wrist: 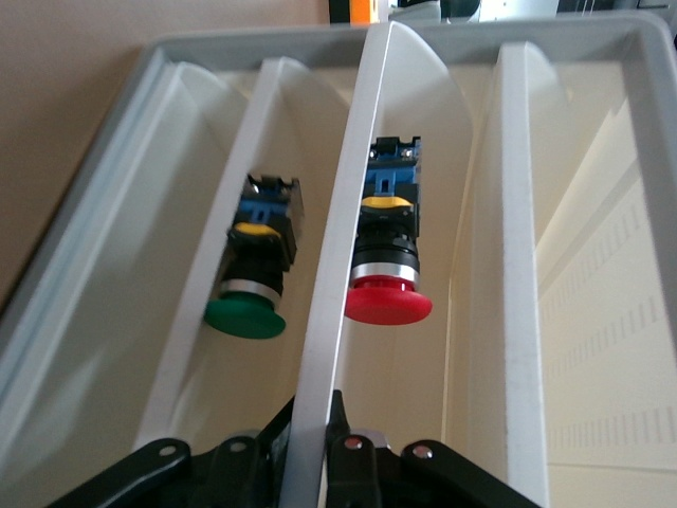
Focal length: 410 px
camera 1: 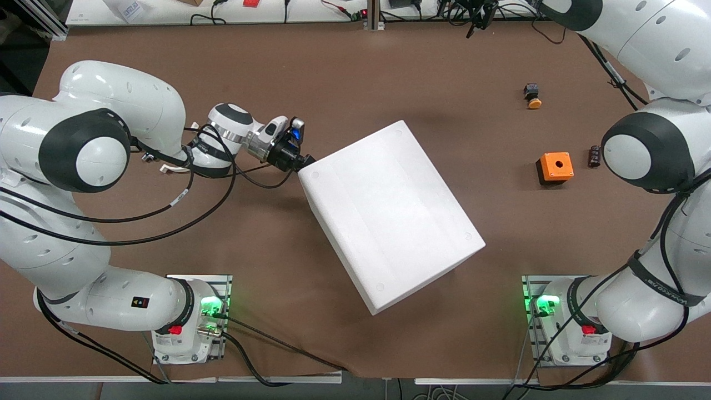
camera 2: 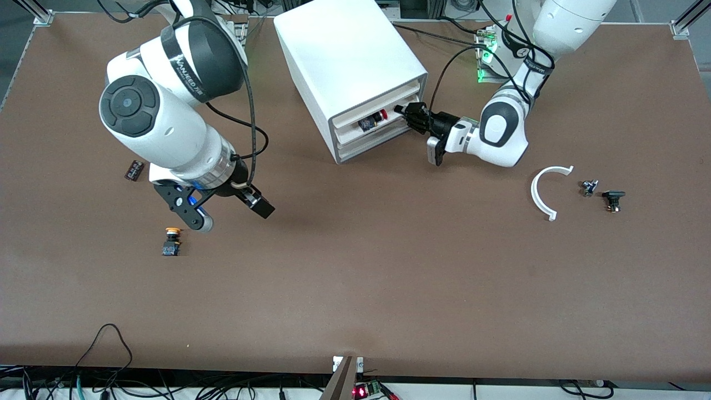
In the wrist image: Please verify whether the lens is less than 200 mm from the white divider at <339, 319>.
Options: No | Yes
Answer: Yes
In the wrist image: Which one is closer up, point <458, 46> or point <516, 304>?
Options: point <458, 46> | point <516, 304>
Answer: point <516, 304>
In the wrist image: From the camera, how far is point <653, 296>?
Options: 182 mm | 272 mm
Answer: 182 mm
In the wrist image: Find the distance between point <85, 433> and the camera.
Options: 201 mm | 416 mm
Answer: 201 mm
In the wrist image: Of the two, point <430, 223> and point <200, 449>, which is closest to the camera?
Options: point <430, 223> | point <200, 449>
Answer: point <200, 449>
